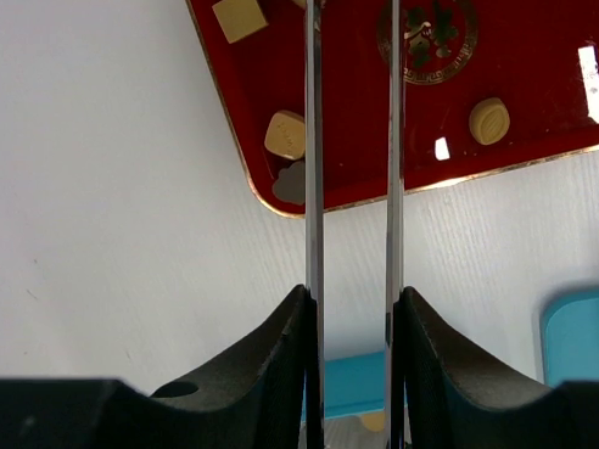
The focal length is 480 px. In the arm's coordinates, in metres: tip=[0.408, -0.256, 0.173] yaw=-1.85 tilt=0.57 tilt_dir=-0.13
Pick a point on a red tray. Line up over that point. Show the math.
Red tray: pixel (563, 28)
Spot straight below the gripper: (378, 198)
Gap right in the image ≈ 0.098 m
Gap up in the image ≈ 0.095 m
Image right, in the arm's axes = (cos(yaw), sin(yaw)) = (cos(-1.85), sin(-1.85)) = (-0.276, -0.961)
Image up, in the arm's axes = (-sin(yaw), cos(yaw)) = (0.961, -0.276)
Move = gap right × image right + gap up × image up = 0.098 × (-0.276, -0.961) + 0.095 × (0.961, -0.276) = (0.064, -0.120) m
New position = tip + move = (0.408, -0.256) + (0.064, -0.120) = (0.472, -0.376) m
Length of the move = √(0.064² + (-0.120)²) = 0.136 m
Lined up before moving (within 0.02 m)? 0.136 ≥ 0.02, so no
